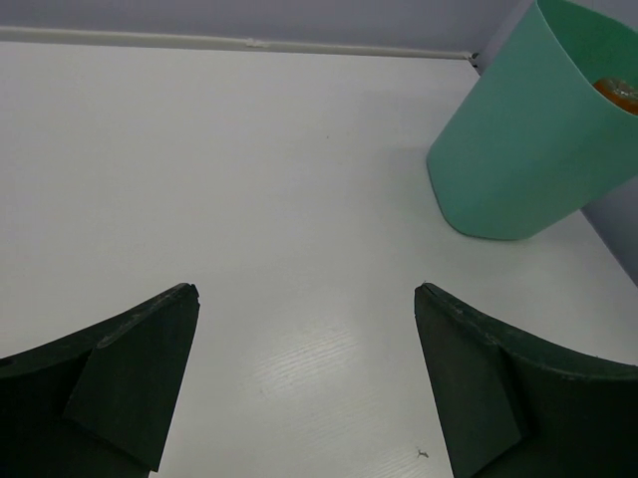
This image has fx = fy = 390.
What is the remaining forward travel for the fingers to reach the mint-green bin at <534, 144>?
[a] 146 mm [b] 282 mm [c] 544 mm [d] 1049 mm
Answer: b
How far must the arm move sideways so the gripper is aligned with the mint-green bin at <534, 144>?
[a] 248 mm right [b] 248 mm left
Answer: a
